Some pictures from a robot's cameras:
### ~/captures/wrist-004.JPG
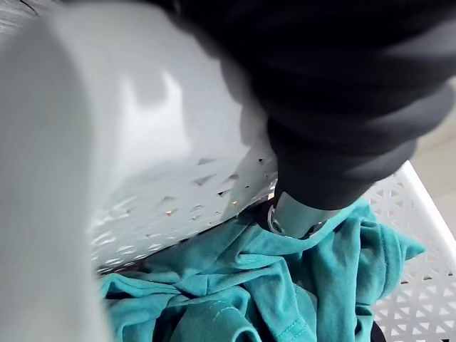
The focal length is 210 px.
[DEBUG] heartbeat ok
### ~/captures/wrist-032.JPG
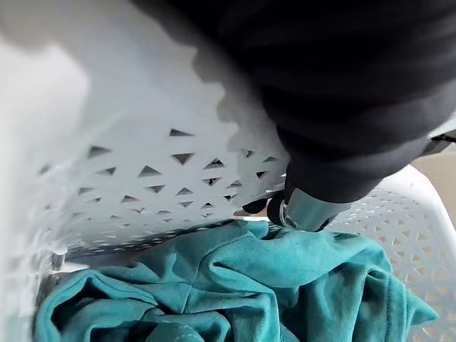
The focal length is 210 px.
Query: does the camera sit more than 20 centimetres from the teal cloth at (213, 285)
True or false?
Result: False.
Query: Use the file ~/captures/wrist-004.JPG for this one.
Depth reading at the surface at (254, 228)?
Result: 11.6 centimetres.
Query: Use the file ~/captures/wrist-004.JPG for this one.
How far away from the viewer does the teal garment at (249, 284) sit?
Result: 11.6 centimetres.
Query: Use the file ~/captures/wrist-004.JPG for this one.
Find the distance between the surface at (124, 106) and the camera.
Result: 4.6 centimetres.
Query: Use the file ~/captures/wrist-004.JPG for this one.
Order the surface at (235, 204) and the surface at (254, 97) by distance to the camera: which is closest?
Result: The surface at (254, 97).
